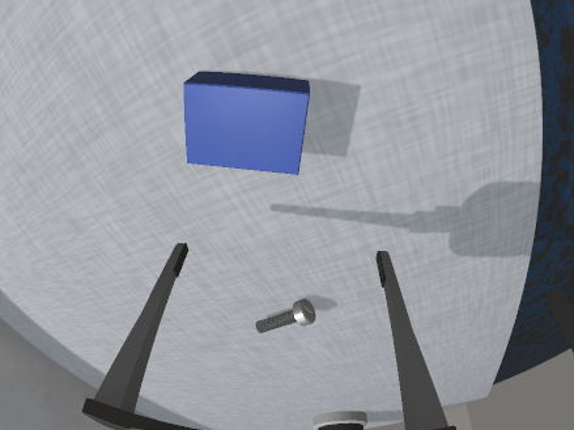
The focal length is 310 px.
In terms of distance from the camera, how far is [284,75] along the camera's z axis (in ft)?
0.401

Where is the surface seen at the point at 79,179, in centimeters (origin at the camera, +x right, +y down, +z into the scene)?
(-13.0, -1.8, 16.2)

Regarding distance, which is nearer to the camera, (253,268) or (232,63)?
(232,63)

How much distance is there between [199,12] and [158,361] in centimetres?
35.7

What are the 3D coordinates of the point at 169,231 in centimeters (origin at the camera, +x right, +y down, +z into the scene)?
(-7.3, 1.2, 18.4)

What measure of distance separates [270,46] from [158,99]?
5.8cm

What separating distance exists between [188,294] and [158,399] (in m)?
0.374

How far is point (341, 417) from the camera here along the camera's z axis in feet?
1.341

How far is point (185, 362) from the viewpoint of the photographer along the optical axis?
0.313 meters

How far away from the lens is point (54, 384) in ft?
1.322

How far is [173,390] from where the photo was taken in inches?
15.49

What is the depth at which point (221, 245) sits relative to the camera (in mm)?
188

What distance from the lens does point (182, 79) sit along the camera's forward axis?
0.408ft

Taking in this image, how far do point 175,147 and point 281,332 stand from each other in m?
0.177

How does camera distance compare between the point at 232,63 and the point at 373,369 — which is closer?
the point at 232,63

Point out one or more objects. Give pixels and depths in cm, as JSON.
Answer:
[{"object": "bolt", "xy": [298, 314], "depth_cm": 20.5}, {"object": "block", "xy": [245, 120], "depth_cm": 11.4}]

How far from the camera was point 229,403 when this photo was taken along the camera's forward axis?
1.335 ft

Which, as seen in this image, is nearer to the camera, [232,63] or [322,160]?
[232,63]
